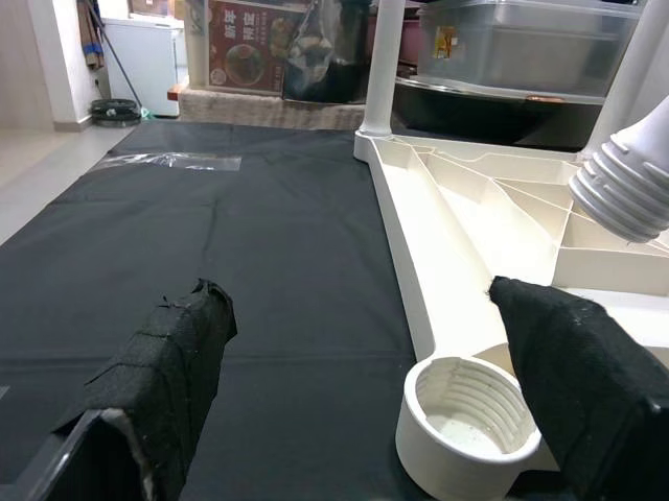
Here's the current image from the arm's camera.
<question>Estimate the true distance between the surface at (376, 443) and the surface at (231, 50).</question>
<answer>1001 millimetres</answer>
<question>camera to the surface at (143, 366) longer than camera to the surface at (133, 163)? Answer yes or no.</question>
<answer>No</answer>
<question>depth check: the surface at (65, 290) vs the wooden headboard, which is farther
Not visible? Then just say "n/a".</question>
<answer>n/a</answer>
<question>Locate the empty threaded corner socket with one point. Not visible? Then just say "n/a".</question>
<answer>(465, 418)</answer>
